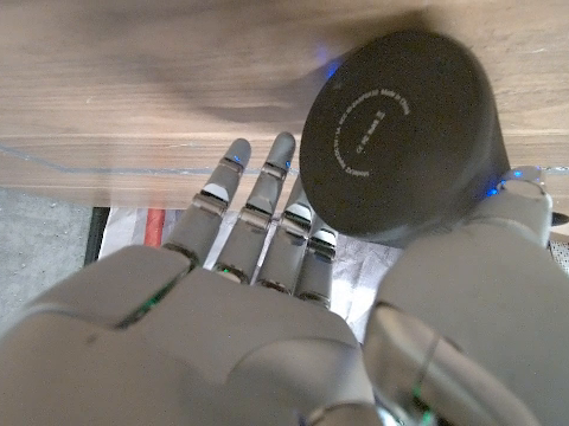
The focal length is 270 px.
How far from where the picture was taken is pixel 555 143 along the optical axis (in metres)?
0.190

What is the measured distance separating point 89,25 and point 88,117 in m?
0.104

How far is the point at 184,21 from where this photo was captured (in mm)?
116

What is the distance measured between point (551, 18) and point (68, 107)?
0.268 metres

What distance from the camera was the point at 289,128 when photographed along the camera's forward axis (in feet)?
0.646

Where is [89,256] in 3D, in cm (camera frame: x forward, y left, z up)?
(63.8, 45.9, -9.5)

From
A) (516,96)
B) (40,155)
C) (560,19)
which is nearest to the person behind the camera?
(560,19)

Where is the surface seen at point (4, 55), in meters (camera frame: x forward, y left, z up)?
(0.145, 0.145, 0.076)

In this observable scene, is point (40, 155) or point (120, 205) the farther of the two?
point (120, 205)

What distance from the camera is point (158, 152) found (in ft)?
0.860

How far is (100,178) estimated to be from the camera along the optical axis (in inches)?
14.64

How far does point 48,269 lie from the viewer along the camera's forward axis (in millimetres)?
560

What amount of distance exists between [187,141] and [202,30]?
12.3 centimetres

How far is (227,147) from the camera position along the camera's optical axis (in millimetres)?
239

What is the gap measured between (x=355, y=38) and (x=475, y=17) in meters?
0.045

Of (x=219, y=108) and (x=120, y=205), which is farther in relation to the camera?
(x=120, y=205)

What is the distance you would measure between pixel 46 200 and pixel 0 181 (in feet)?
0.411

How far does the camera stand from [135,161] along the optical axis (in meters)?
0.296

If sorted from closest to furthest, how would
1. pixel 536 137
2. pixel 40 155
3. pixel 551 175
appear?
pixel 536 137 < pixel 551 175 < pixel 40 155

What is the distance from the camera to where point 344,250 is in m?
0.518

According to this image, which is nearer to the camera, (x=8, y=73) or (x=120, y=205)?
(x=8, y=73)

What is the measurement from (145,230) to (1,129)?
15.45 inches

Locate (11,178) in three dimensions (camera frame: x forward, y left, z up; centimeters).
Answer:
(40.8, 40.3, 4.7)
